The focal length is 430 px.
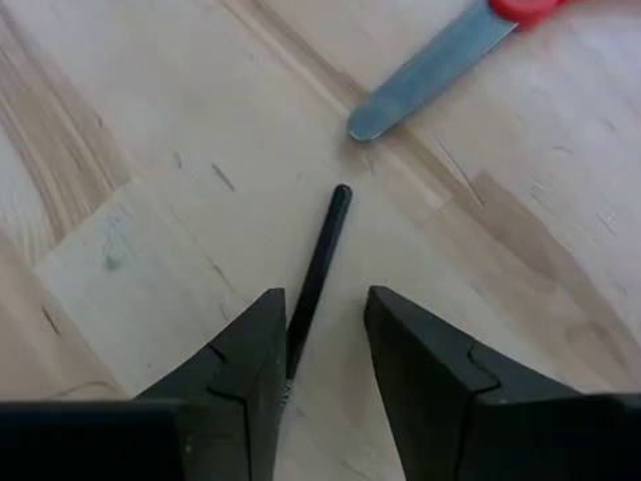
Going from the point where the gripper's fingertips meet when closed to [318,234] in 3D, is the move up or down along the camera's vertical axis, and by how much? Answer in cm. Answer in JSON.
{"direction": "up", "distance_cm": 2.0}

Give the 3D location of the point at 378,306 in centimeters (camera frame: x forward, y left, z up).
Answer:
(10.1, -1.3, -1.5)

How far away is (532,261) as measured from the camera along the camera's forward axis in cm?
11.1

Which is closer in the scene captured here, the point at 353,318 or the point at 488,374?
the point at 488,374

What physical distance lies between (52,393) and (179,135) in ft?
0.264

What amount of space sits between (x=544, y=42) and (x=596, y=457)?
0.353 feet

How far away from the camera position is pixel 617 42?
114 millimetres

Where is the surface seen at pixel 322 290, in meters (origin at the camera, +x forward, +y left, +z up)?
(0.114, 0.000, -0.013)

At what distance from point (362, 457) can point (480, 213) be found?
0.068 m

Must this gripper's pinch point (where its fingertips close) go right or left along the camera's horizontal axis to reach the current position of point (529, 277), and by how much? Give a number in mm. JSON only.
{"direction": "right", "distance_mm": 48}

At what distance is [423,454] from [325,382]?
37mm

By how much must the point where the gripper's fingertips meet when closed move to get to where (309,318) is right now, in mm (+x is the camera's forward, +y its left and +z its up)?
(2, 6, -1)

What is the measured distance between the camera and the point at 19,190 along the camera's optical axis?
122 millimetres

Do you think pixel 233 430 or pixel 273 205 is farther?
pixel 273 205

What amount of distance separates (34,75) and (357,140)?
0.324ft

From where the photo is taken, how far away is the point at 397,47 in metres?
0.117

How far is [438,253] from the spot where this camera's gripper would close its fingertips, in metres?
0.031

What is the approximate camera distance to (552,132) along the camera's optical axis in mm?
113

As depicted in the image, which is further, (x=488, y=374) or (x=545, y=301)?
(x=545, y=301)

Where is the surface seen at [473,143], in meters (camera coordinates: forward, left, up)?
(0.114, -0.039, 0.025)

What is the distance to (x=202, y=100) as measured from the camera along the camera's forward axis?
12.0cm

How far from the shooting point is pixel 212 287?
0.116 m

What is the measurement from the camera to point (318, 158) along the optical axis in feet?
0.382

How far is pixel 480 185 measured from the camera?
0.113 meters

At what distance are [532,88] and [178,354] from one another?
0.379 ft
